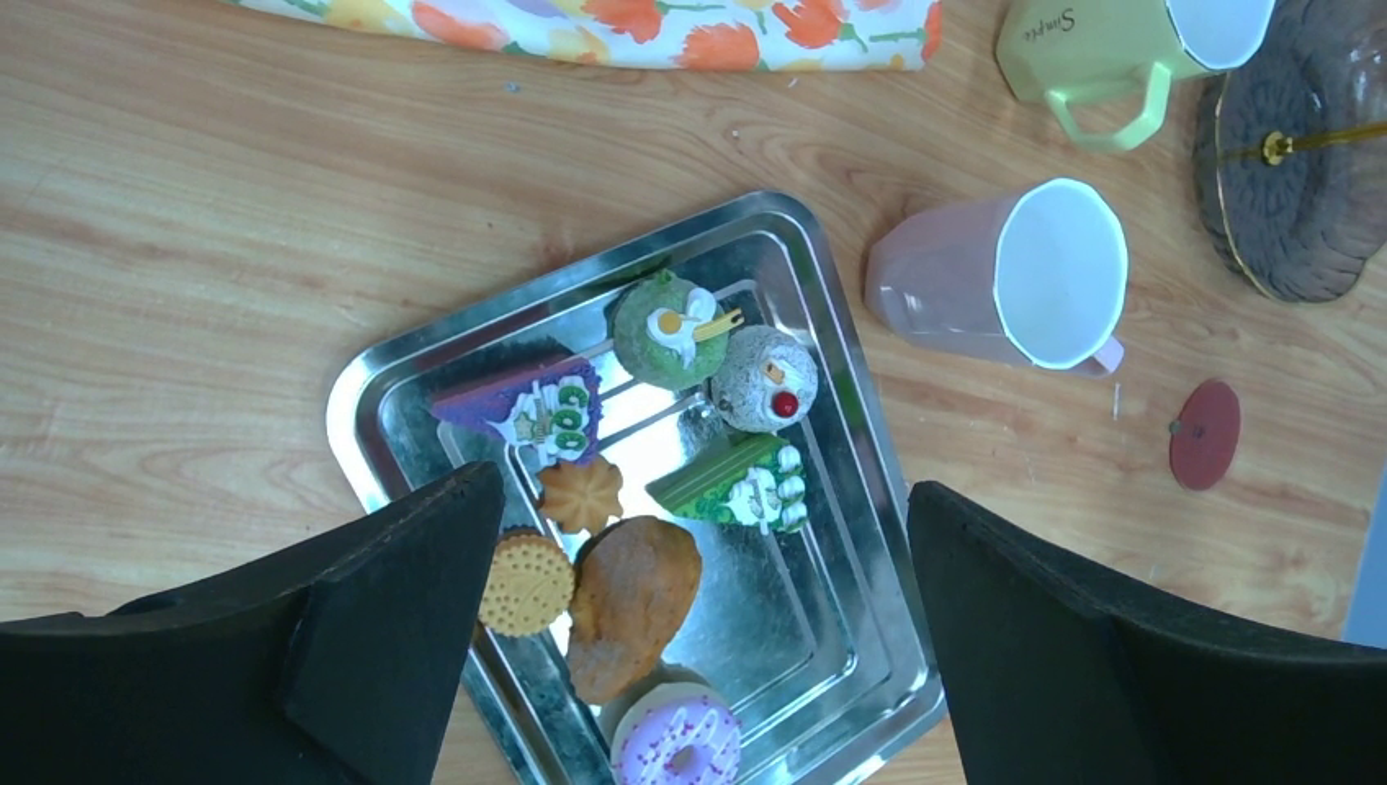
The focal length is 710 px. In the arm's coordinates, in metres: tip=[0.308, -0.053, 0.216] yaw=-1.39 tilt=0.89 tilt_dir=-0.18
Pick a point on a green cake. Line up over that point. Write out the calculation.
Green cake: pixel (738, 489)
Going straight down, the gripper lands at: (553, 418)
Gap right in the image: about 0.092 m
Gap up in the image: about -0.037 m
Image right, in the arm's axes = (cos(yaw), sin(yaw)) = (cos(-1.39), sin(-1.39)) = (0.180, -0.984)
Image up, in the arm's axes = (-sin(yaw), cos(yaw)) = (0.984, 0.180)
Move = gap right * image right + gap up * image up = 0.092 * (0.180, -0.984) + (-0.037) * (0.984, 0.180) = (-0.020, -0.097) m
New position = tip + move = (0.308, -0.053) + (-0.020, -0.097) = (0.288, -0.150) m
Distance to move = sqrt((-0.020)^2 + (-0.097)^2) = 0.099 m
Already lined up (within 0.02 m)? 0.099 >= 0.02, so no
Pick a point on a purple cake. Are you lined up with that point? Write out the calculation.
Purple cake: pixel (532, 409)
Going straight down, the gripper lands at: (553, 418)
Gap right in the image: about -0.008 m
Gap up in the image: about 0.004 m
Image right, in the arm's axes = (cos(yaw), sin(yaw)) = (cos(-1.39), sin(-1.39)) = (0.180, -0.984)
Image up, in the arm's axes = (-sin(yaw), cos(yaw)) = (0.984, 0.180)
Move = gap right * image right + gap up * image up = -0.008 * (0.180, -0.984) + 0.004 * (0.984, 0.180) = (0.002, 0.009) m
New position = tip + move = (0.308, -0.053) + (0.002, 0.009) = (0.310, -0.044) m
Distance to move = sqrt(0.002^2 + 0.009^2) = 0.009 m
Lined up (within 0.02 m)? 0.009 < 0.02, so yes
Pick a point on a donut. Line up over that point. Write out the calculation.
Donut: pixel (676, 740)
Going straight down, the gripper lands at: (553, 418)
Gap right in the image: about 0.065 m
Gap up in the image: about -0.164 m
Image right, in the arm's axes = (cos(yaw), sin(yaw)) = (cos(-1.39), sin(-1.39)) = (0.180, -0.984)
Image up, in the arm's axes = (-sin(yaw), cos(yaw)) = (0.984, 0.180)
Move = gap right * image right + gap up * image up = 0.065 * (0.180, -0.984) + (-0.164) * (0.984, 0.180) = (-0.150, -0.093) m
New position = tip + move = (0.308, -0.053) + (-0.150, -0.093) = (0.158, -0.146) m
Distance to move = sqrt((-0.150)^2 + (-0.093)^2) = 0.176 m
Already lined up (within 0.02 m)? 0.176 >= 0.02, so no
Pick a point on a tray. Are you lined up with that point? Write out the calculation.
Tray: pixel (802, 636)
Going straight down, the gripper lands at: (553, 418)
Gap right in the image: about 0.154 m
Gap up in the image: about -0.135 m
Image right, in the arm's axes = (cos(yaw), sin(yaw)) = (cos(-1.39), sin(-1.39)) = (0.180, -0.984)
Image up, in the arm's axes = (-sin(yaw), cos(yaw)) = (0.984, 0.180)
Move = gap right * image right + gap up * image up = 0.154 * (0.180, -0.984) + (-0.135) * (0.984, 0.180) = (-0.105, -0.176) m
New position = tip + move = (0.308, -0.053) + (-0.105, -0.176) = (0.203, -0.229) m
Distance to move = sqrt((-0.105)^2 + (-0.176)^2) = 0.205 m
Lined up (within 0.02 m)? 0.205 >= 0.02, so no
